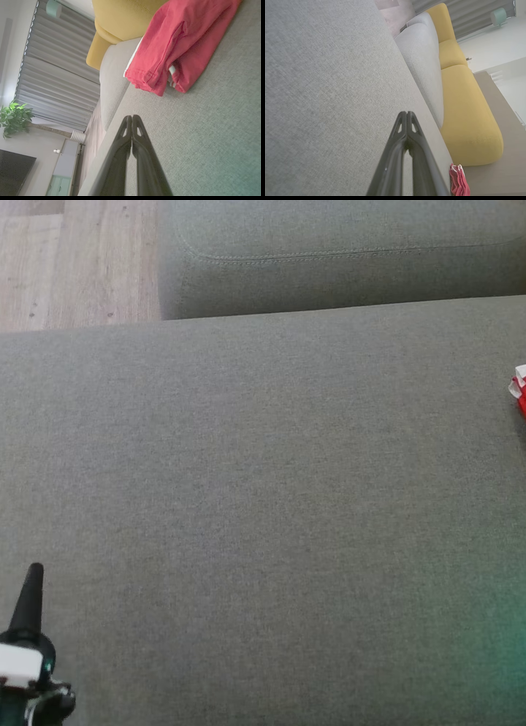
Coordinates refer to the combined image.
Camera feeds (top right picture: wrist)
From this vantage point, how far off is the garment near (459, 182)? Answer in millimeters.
444 mm

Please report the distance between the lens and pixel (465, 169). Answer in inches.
36.0 in

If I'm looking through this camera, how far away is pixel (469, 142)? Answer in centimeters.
78.6 cm

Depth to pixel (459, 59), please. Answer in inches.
67.4 in

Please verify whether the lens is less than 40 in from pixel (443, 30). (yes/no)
No

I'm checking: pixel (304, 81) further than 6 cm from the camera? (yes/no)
Yes

